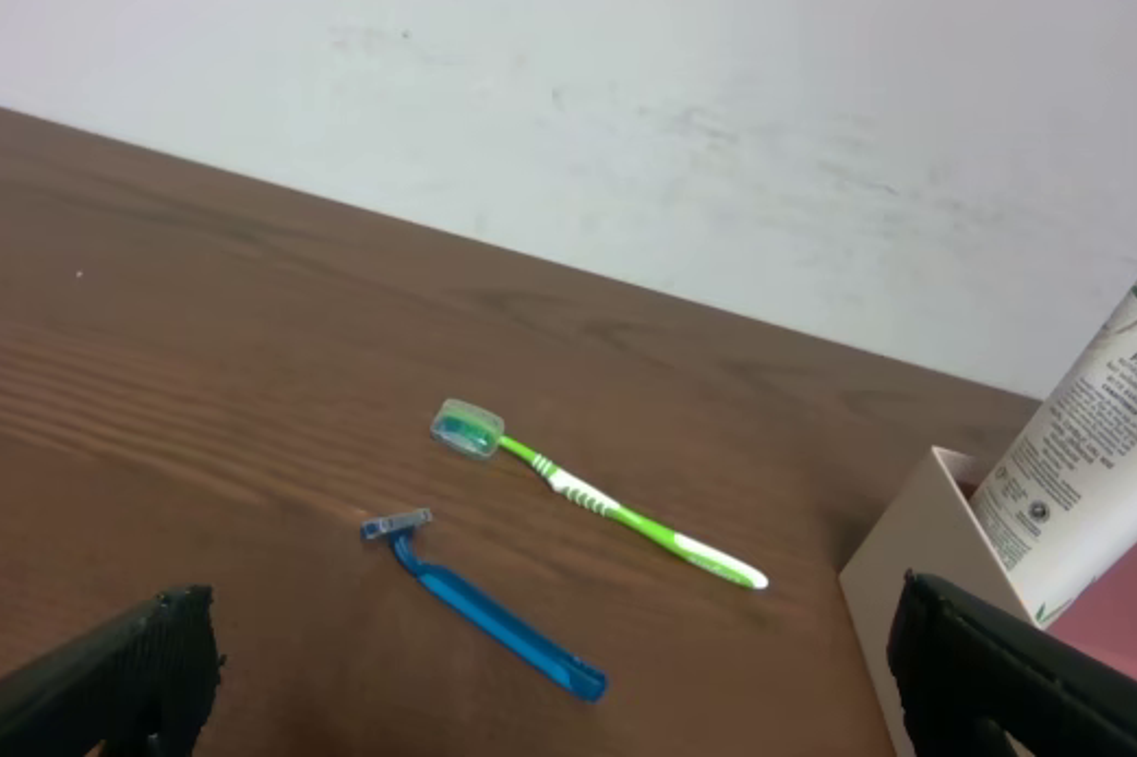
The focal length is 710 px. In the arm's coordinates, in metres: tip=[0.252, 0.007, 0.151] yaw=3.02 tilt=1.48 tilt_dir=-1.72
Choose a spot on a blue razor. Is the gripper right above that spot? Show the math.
Blue razor: at (557, 662)
Spot straight below the gripper: below the picture
Gap right in the picture ≈ 0.055 m
Gap up in the picture ≈ 0.111 m
Picture right, in the arm's axes = (cos(yaw), sin(yaw)) = (cos(3.02), sin(3.02)) = (-0.993, 0.121)
Picture up, in the arm's axes = (-sin(yaw), cos(yaw)) = (-0.121, -0.993)
Move = gap right × picture right + gap up × picture up = 0.055 × (-0.993, 0.121) + 0.111 × (-0.121, -0.993) = (-0.068, -0.104) m
Target = tip + move = (0.252, 0.007) + (-0.068, -0.104) = (0.184, -0.097) m
Distance to move = √((-0.068)² + (-0.104)²) = 0.124 m
Lined up (within 0.02 m)? 0.124 ≥ 0.02, so no
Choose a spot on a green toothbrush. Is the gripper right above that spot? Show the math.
Green toothbrush: at (470, 428)
Spot straight below the gripper: below the picture
Gap right in the picture ≈ 0.007 m
Gap up in the picture ≈ 0.238 m
Picture right, in the arm's axes = (cos(yaw), sin(yaw)) = (cos(3.02), sin(3.02)) = (-0.993, 0.121)
Picture up, in the arm's axes = (-sin(yaw), cos(yaw)) = (-0.121, -0.993)
Move = gap right × picture right + gap up × picture up = 0.007 × (-0.993, 0.121) + 0.238 × (-0.121, -0.993) = (-0.036, -0.235) m
Target = tip + move = (0.252, 0.007) + (-0.036, -0.235) = (0.216, -0.228) m
Distance to move = √((-0.036)² + (-0.235)²) = 0.238 m
Lined up (within 0.02 m)? 0.238 ≥ 0.02, so no
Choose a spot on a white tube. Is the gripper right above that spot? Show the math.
White tube: at (1124, 441)
Spot straight below the gripper: below the picture
Gap right in the picture ≈ 0.208 m
Gap up in the picture ≈ 0.125 m
Picture right, in the arm's axes = (cos(yaw), sin(yaw)) = (cos(3.02), sin(3.02)) = (-0.993, 0.121)
Picture up, in the arm's axes = (-sin(yaw), cos(yaw)) = (-0.121, -0.993)
Move = gap right × picture right + gap up × picture up = 0.208 × (-0.993, 0.121) + 0.125 × (-0.121, -0.993) = (-0.222, -0.099) m
Target = tip + move = (0.252, 0.007) + (-0.222, -0.099) = (0.030, -0.092) m
Distance to move = √((-0.222)² + (-0.099)²) = 0.243 m
Lined up (within 0.02 m)? 0.243 ≥ 0.02, so no
